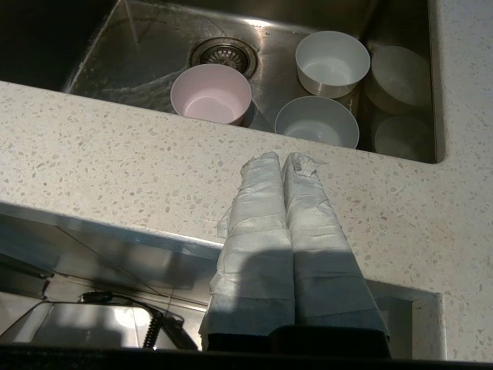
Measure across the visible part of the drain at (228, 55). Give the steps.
Physical size ≈ 11.9 cm
Edges: (195, 48), (256, 61)
Size in pixels = sqrt((256 - 195)^2 + (61 - 48)^2) = 62 px
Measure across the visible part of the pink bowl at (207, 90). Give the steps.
Physical size ≈ 13.4 cm
Edges: (172, 84), (250, 99)
Size in pixels = sqrt((250 - 172)^2 + (99 - 84)^2) = 79 px
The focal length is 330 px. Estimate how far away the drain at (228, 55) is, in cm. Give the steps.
Distance from the camera = focal length * physical size / size in pixels = 330 * 11.9 / 62 = 63.3 cm
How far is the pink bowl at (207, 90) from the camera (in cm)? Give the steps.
Distance from the camera = focal length * physical size / size in pixels = 330 * 13.4 / 79 = 56.0 cm
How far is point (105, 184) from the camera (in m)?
0.216
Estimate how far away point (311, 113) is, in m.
0.555
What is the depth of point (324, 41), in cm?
59.2
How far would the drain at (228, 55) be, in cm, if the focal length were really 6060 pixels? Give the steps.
Distance from the camera = focal length * physical size / size in pixels = 6060 * 11.9 / 62 = 1163.1 cm
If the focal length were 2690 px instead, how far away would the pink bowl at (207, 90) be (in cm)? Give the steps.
Distance from the camera = focal length * physical size / size in pixels = 2690 * 13.4 / 79 = 456.3 cm
